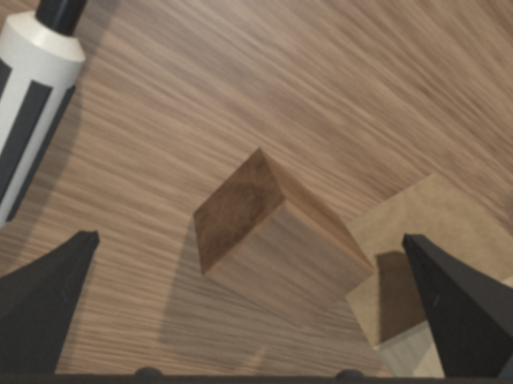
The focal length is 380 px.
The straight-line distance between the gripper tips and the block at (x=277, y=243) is 0.7 inches.
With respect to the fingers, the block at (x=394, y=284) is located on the right.
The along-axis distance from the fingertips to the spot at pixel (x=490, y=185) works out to 1.5 inches.
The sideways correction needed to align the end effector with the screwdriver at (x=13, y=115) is 2.0 inches left.
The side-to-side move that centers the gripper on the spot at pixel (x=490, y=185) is 3.7 inches right.
